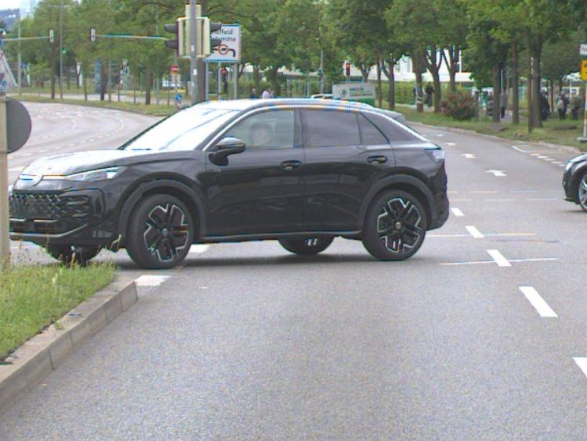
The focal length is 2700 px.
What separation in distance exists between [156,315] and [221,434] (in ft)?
21.4

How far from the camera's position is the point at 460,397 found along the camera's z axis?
1398cm

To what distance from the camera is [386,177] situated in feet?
84.0

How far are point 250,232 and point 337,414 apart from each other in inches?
477

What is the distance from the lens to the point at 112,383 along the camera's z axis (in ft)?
48.2

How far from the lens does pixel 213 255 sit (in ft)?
81.4

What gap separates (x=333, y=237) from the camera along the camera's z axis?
84.0ft

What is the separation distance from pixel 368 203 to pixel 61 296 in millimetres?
8661

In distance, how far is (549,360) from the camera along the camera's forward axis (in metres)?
16.2

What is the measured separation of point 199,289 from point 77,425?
896 cm

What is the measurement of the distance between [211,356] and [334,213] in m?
9.59

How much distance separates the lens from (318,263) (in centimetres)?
2545

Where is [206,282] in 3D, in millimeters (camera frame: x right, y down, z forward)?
(-725, 515, 22536)

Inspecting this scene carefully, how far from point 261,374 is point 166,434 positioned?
2.68 metres

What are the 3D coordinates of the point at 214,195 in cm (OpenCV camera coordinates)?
(-73, -23, 2488)

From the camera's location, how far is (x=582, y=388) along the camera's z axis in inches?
570

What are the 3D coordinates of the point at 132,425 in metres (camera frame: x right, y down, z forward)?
(-0.76, 0.96, 12.84)

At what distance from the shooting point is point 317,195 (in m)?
25.5
